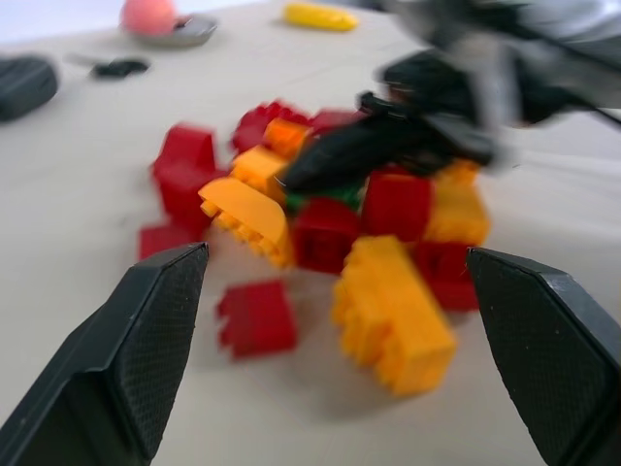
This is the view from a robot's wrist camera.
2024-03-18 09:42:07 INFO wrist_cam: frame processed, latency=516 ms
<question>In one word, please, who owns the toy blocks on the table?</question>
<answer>Unknown</answer>
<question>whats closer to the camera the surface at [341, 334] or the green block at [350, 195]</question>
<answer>The surface at [341, 334]</answer>
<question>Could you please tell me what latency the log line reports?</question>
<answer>516 ms</answer>
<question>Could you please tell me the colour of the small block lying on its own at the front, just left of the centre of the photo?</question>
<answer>That block is red.</answer>
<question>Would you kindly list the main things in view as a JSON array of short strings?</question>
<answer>["red blocks", "orange-yellow blocks", "green block", "black gripper fingers", "blurry black and grey robotic device", "pink round object on a grey dish", "yellow object in the background", "dark objects at the left", "pale tabletop"]</answer>
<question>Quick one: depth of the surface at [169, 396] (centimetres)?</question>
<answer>About 7.3 centimetres</answer>
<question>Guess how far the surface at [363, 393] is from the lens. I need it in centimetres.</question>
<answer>About 16.2 centimetres</answer>
